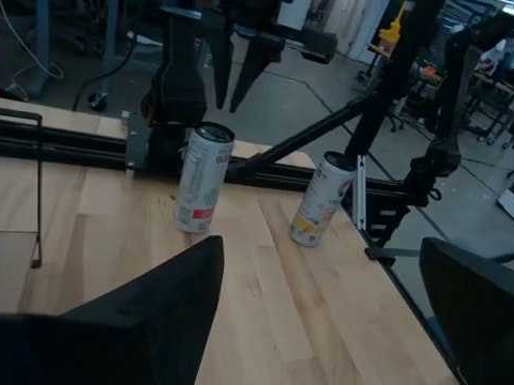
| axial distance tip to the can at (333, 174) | 16 in |
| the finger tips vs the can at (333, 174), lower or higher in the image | lower |
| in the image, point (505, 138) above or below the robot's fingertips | above |
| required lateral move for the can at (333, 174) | right |
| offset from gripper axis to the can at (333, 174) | right: 2 in, then down: 4 in |
